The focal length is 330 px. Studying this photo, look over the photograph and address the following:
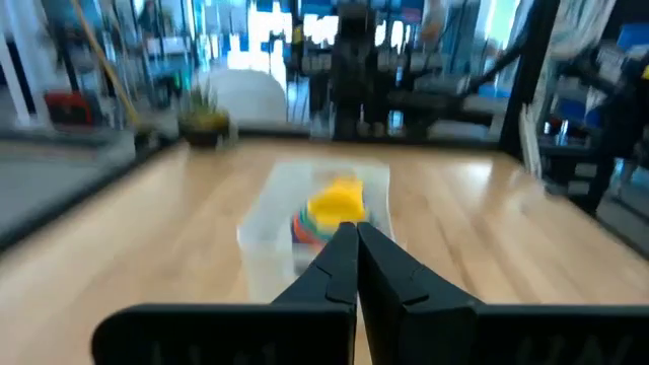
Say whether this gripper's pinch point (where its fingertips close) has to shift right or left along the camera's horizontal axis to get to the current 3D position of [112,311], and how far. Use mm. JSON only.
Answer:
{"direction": "left", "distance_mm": 202}

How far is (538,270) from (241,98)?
1179 mm

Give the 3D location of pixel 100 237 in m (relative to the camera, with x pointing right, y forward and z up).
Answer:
(-0.273, 0.393, -0.063)

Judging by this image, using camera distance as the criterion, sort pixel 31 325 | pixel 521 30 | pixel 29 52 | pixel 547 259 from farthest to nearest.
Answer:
pixel 29 52 → pixel 521 30 → pixel 547 259 → pixel 31 325

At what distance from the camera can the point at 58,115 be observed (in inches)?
134.10

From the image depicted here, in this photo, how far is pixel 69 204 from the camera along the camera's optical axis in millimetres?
446

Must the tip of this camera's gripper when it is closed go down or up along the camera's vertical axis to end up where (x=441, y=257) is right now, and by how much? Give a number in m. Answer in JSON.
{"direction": "down", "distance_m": 0.064}

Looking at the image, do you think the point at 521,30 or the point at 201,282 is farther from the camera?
the point at 521,30

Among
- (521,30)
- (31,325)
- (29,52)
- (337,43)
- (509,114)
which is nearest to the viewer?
(31,325)

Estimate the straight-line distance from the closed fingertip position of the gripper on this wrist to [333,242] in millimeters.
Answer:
23

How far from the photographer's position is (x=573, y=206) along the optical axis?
50.8 centimetres

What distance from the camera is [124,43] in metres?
3.821

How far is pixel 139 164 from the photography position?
1.951 ft

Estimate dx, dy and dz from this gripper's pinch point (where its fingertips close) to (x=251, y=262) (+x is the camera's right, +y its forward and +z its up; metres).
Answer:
(-0.072, 0.162, -0.044)

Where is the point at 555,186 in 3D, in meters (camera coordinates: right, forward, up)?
(0.386, 0.552, -0.001)

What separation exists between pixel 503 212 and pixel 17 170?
3.235 meters

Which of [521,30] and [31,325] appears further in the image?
[521,30]

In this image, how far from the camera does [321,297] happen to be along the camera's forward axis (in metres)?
0.061

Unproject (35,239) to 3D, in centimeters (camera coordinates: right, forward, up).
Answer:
(-34.3, 38.3, -6.4)

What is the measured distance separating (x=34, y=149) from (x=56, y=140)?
0.779 feet

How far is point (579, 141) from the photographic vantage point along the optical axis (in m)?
0.743

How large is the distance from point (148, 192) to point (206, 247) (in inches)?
7.65

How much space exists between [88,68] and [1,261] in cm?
435.7

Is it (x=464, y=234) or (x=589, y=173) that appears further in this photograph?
(x=589, y=173)

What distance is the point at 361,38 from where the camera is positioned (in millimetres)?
542

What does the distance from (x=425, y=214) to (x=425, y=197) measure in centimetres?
5.8

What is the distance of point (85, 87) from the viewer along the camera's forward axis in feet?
12.288
